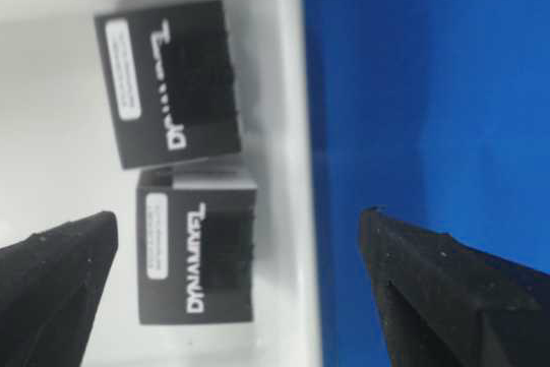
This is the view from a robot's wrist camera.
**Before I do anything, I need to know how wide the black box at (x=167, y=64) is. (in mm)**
47 millimetres

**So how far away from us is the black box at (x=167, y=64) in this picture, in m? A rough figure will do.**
0.24 metres

